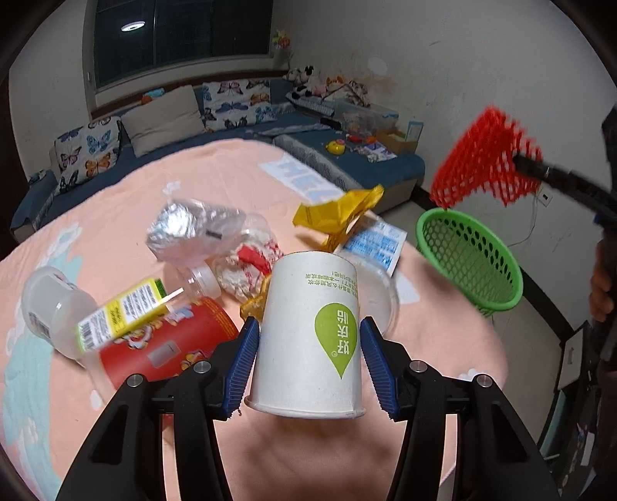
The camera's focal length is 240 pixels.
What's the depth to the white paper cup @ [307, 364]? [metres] around 0.094 metres
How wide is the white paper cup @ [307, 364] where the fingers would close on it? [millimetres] around 48 millimetres
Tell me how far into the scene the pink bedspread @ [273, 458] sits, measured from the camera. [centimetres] around 14.0 centimetres
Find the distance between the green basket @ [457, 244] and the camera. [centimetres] around 50.5 centimetres
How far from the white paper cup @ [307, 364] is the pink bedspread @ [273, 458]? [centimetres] around 12.5 centimetres
